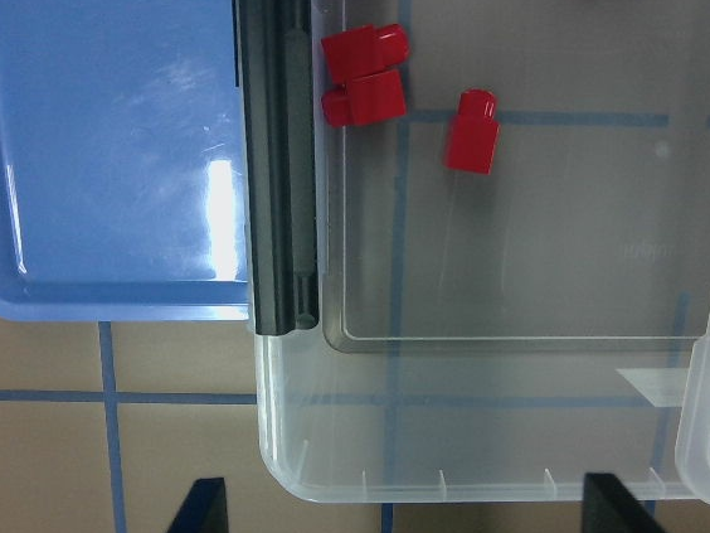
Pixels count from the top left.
Query: please estimate depth for the spot at 256,37
Result: 26.7 centimetres.
Query: From the camera's viewpoint, is the spot at 374,159 closer in than the spot at 273,256?
Result: No.
Query: I want to know how far the spot at 612,131 is from the camera.
Result: 45.0 centimetres.
Query: Between the spot at 612,131 and the spot at 273,256, what's the distance?
Result: 30.4 centimetres.
Query: The spot at 374,170 — depth?
Result: 45.3 centimetres.
Query: Give the depth of the spot at 526,127 relative to the camera.
Result: 44.9 centimetres.
Query: I'd like to know the distance between the spot at 374,159 and the spot at 526,127.
Result: 11.9 centimetres.
